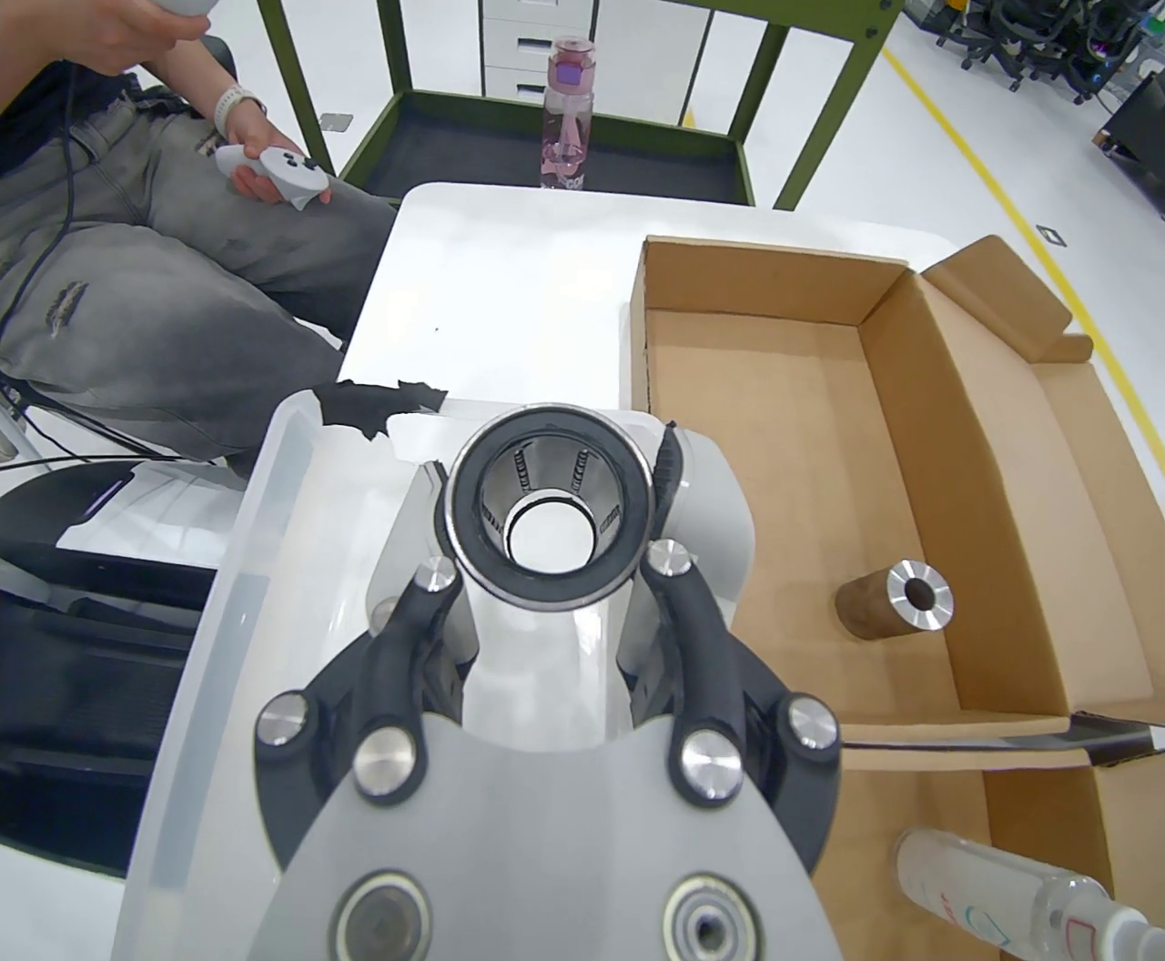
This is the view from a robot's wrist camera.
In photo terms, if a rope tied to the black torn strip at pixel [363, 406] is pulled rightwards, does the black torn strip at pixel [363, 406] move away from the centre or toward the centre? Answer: Toward the centre
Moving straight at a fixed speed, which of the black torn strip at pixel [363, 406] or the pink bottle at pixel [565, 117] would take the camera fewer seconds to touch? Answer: The black torn strip
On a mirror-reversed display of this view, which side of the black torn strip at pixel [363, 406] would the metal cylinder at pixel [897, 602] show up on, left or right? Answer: Left
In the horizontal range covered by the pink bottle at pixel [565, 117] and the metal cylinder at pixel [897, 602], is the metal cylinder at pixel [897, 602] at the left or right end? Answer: Right
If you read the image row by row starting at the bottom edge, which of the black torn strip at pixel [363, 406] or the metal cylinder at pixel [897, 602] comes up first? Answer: The metal cylinder
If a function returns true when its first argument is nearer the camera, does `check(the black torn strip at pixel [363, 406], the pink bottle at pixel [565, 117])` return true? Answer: Yes
